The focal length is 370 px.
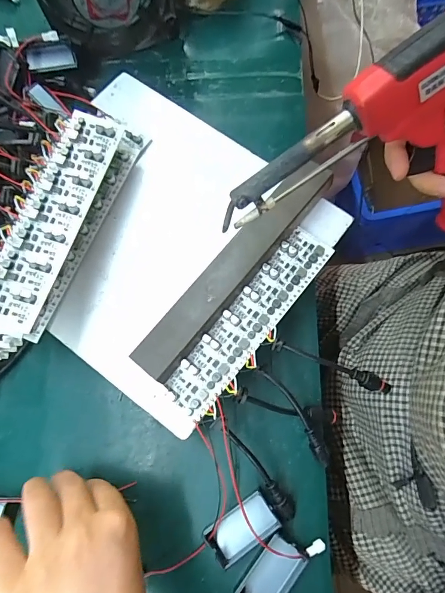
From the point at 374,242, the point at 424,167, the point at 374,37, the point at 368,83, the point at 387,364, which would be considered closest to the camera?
the point at 368,83

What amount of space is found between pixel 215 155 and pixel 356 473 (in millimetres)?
334

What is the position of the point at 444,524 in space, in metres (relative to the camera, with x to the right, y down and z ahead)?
(0.189, 0.194, 0.288)

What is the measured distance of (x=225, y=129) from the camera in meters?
0.38

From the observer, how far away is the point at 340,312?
1.392 ft

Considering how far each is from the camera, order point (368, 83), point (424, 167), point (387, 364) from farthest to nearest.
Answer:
1. point (387, 364)
2. point (424, 167)
3. point (368, 83)

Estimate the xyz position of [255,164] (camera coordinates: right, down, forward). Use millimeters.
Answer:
(30, -115, 331)

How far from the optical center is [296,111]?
0.38m

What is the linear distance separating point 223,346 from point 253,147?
216 millimetres

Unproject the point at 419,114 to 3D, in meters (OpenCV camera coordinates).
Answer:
(0.117, -0.107, 0.218)

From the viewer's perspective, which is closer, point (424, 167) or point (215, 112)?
point (424, 167)

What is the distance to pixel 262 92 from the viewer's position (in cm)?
39.0

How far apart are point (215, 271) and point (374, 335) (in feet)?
0.69

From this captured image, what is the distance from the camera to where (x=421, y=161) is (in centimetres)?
24.6

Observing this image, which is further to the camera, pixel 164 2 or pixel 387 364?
pixel 164 2

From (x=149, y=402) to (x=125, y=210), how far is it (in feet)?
0.53

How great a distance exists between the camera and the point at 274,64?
399mm

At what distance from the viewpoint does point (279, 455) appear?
283 mm

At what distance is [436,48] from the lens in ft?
0.64

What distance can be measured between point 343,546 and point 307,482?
14.8cm

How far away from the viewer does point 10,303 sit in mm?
251

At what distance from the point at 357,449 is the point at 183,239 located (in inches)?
10.71

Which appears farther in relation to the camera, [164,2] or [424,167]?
[164,2]
